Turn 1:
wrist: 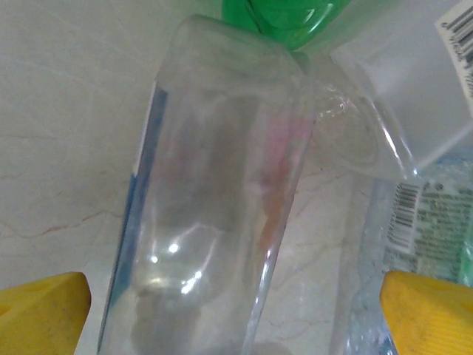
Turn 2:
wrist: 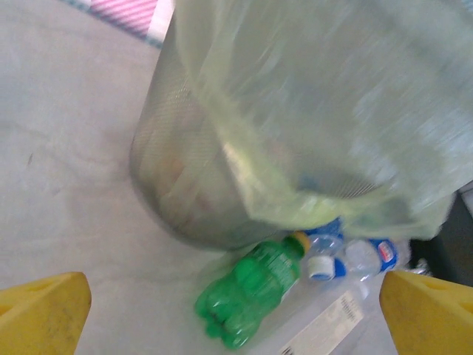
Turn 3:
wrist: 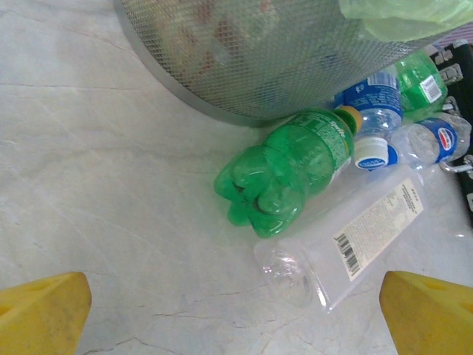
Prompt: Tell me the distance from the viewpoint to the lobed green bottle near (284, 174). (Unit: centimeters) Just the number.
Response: 19.0

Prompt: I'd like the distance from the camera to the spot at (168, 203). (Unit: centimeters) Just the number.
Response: 20.2

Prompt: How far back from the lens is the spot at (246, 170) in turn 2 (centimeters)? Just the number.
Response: 18.6

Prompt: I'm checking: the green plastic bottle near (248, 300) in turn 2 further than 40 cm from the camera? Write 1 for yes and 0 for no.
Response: 0

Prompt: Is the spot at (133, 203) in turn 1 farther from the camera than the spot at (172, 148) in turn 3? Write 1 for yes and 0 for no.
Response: 0

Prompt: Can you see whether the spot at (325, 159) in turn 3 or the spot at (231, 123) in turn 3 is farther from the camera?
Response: spot at (231, 123) in turn 3

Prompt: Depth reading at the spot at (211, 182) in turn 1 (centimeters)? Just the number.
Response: 13.4

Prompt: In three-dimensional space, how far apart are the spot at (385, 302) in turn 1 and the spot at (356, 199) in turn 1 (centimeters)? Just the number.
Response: 6.9

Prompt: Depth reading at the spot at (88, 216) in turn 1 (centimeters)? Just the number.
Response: 12.8

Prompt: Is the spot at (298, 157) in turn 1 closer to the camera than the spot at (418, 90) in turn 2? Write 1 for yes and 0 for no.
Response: 0

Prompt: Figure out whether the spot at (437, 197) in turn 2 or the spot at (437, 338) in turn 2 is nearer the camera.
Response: spot at (437, 338) in turn 2

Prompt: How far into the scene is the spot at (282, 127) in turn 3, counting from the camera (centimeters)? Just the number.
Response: 22.1

